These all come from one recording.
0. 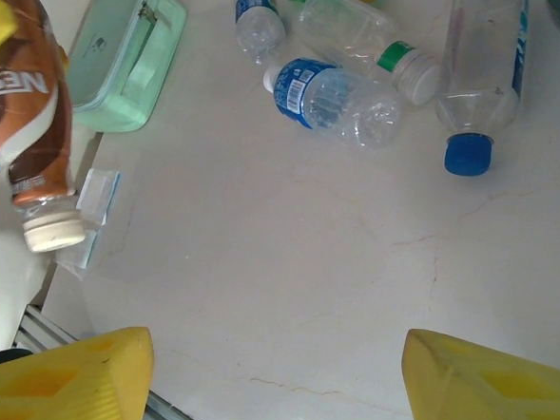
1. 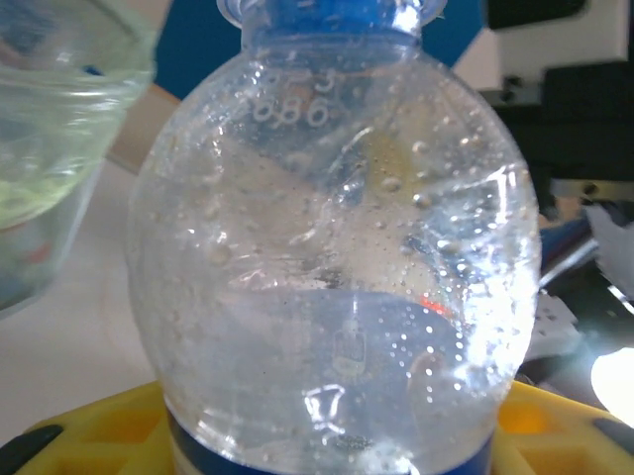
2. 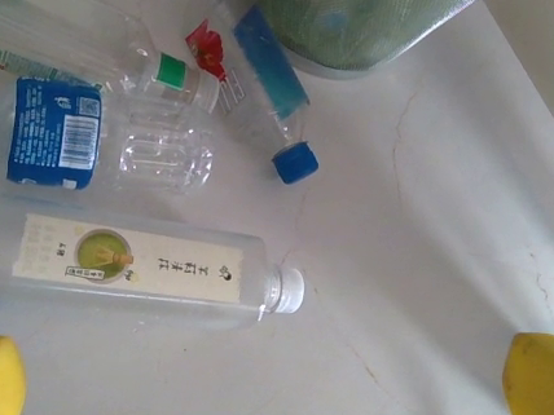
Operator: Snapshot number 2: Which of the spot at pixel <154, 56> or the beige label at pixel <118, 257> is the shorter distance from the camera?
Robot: beige label at pixel <118, 257>
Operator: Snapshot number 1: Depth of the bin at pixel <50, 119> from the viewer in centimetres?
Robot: 25.1
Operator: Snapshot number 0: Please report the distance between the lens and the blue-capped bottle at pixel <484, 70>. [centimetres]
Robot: 26.9
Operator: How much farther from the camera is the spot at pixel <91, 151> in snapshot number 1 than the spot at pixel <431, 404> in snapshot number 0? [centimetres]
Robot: 22.7
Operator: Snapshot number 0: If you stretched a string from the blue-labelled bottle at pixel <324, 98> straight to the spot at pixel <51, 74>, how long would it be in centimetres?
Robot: 21.5
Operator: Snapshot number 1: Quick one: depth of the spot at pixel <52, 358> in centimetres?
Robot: 39.3
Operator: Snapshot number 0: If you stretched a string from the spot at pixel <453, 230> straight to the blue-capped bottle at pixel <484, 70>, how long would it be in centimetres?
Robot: 11.9
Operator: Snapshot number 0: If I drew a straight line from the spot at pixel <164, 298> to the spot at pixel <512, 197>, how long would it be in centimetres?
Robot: 39.7
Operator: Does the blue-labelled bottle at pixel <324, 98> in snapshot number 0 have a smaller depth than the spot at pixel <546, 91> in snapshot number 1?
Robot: No.
